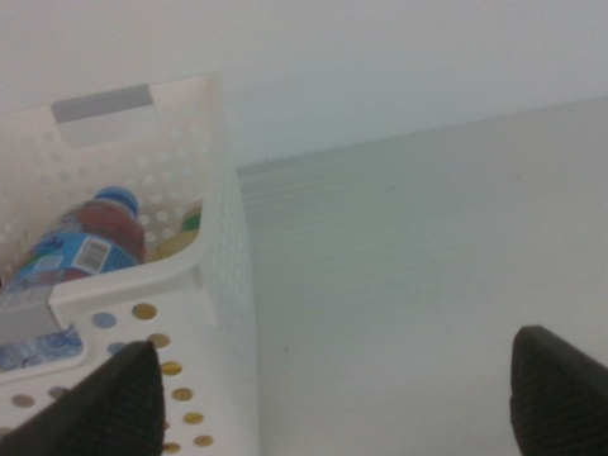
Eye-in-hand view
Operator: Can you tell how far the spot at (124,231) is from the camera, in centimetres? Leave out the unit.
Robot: 36.6
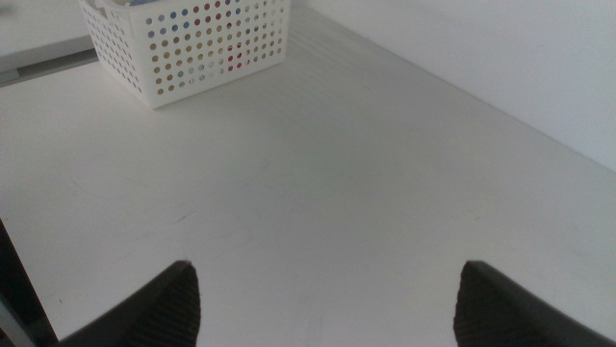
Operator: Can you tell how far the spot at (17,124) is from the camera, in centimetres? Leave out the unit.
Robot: 55.2
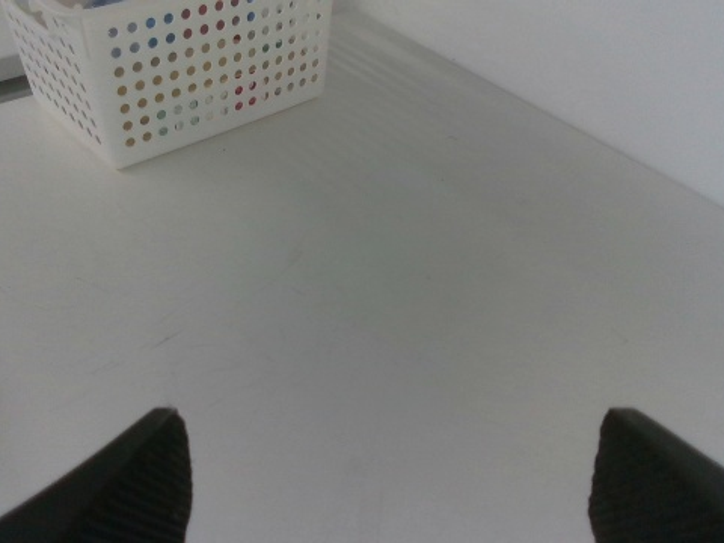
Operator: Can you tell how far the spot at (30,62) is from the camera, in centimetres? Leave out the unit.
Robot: 59.1
